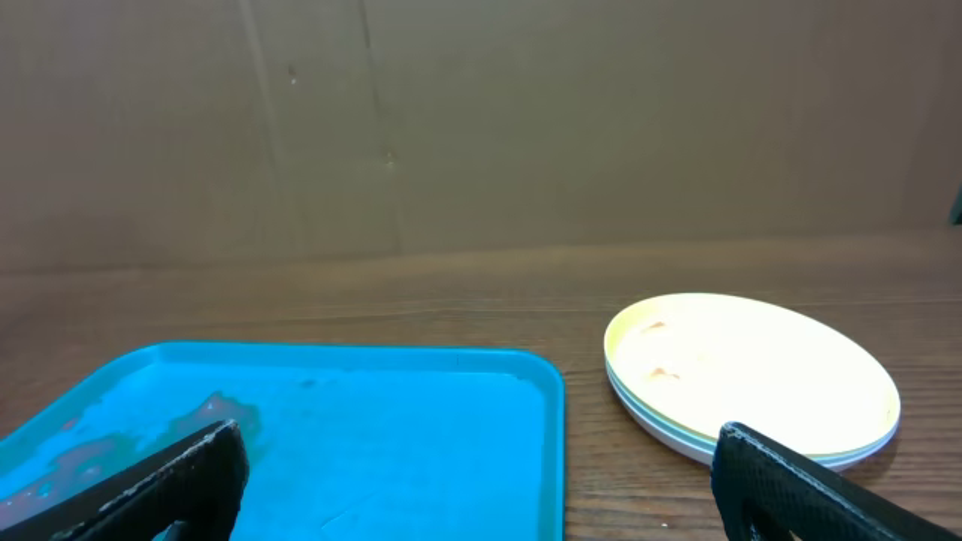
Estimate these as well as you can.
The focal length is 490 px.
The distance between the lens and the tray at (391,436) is 34.7 cm.
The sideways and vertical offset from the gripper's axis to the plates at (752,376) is 20.1 cm right and 14.9 cm down.
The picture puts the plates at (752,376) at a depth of 35.6 cm.
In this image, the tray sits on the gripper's left.
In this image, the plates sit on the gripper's right.
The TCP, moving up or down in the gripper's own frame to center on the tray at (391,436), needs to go 18.2 cm down.
